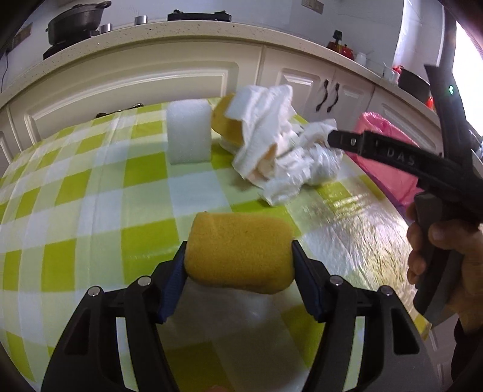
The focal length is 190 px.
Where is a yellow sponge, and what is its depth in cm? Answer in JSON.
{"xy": [237, 251], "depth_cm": 10.4}
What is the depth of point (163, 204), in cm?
17.9
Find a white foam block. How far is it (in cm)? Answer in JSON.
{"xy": [188, 117], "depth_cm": 18.4}
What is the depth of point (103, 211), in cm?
16.0
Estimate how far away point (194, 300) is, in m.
0.123
